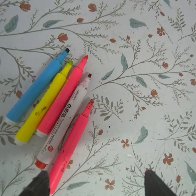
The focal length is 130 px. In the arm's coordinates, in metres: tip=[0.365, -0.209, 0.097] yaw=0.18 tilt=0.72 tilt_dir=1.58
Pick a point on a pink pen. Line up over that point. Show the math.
Pink pen: at (71, 143)
Where the gripper would land: (87, 158)
Error right in the picture: about -0.022 m
Error up in the picture: about 0.020 m
Picture right, in the arm's axes = (cos(yaw), sin(yaw)) = (cos(0.18), sin(0.18)) = (0.984, 0.179)
Picture up, in the arm's axes = (-sin(yaw), cos(yaw)) = (-0.179, 0.984)
Move = error right * picture right + error up * picture up = -0.022 * (0.984, 0.179) + 0.020 * (-0.179, 0.984) = (-0.025, 0.016) m
Target = tip + move = (0.365, -0.209) + (-0.025, 0.016) = (0.340, -0.193) m
Distance to move = sqrt((-0.025)^2 + 0.016^2) = 0.030 m
Lined up before moving (within 0.02 m)? 0.030 >= 0.02, so no
